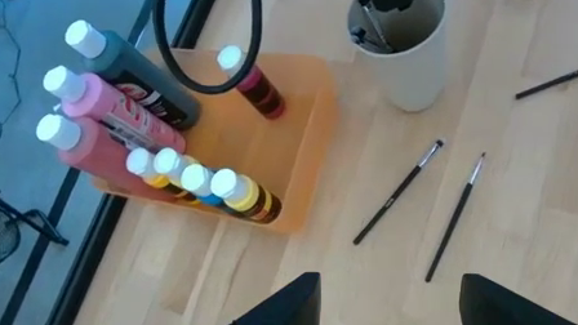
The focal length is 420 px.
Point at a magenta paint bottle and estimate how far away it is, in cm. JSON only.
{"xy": [93, 99], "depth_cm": 40.4}
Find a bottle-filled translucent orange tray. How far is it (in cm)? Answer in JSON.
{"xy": [274, 150], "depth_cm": 49.4}
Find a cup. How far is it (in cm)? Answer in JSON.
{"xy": [408, 70], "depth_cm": 36.3}
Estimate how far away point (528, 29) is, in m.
0.443
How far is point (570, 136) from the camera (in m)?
0.401
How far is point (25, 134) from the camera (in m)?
1.952
